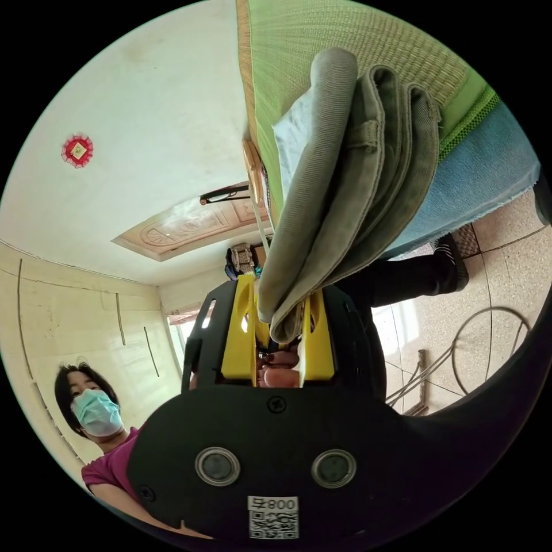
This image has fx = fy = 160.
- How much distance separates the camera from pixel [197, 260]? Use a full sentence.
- Measured from the camera, pixel [197, 260] is 294.4 cm away.
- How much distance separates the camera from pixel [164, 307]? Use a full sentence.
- Measured from the camera, pixel [164, 307] is 359.3 cm away.
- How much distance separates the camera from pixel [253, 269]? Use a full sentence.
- Measured from the camera, pixel [253, 269] is 287.1 cm away.
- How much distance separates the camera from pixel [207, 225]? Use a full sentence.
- Measured from the camera, pixel [207, 225] is 216.1 cm away.
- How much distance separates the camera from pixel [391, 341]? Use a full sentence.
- Measured from the camera, pixel [391, 341] is 105.7 cm away.
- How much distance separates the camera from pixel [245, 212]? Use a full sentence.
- Measured from the camera, pixel [245, 212] is 215.6 cm away.
